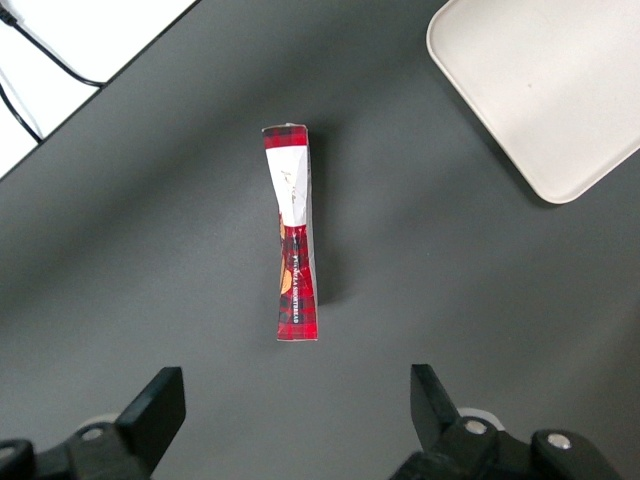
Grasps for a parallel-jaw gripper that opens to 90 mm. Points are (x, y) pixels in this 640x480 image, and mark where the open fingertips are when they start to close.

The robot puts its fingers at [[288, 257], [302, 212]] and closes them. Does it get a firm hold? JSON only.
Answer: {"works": false, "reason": "too_narrow"}

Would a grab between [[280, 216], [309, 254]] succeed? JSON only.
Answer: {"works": false, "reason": "too_narrow"}

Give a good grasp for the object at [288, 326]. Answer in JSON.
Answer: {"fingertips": [[271, 236], [318, 234]]}

